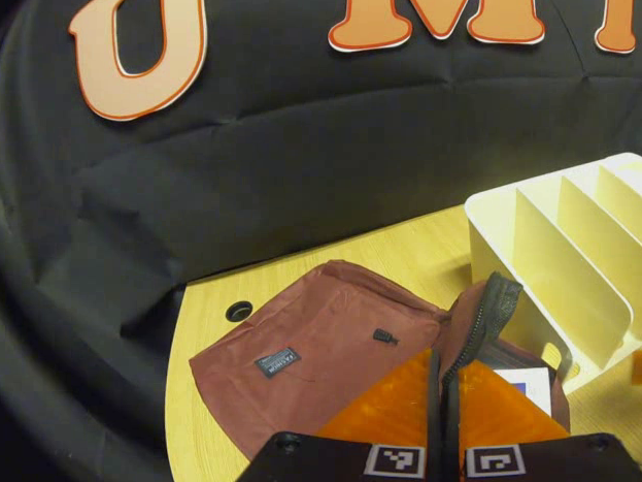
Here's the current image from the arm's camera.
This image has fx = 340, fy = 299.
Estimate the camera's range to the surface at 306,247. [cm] 67.6cm.
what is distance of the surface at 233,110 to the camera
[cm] 47.6cm.
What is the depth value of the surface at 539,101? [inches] 18.9in.
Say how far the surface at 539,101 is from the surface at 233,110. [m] 0.561m.
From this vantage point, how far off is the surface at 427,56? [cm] 43.0cm.
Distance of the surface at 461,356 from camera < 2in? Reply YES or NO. NO.
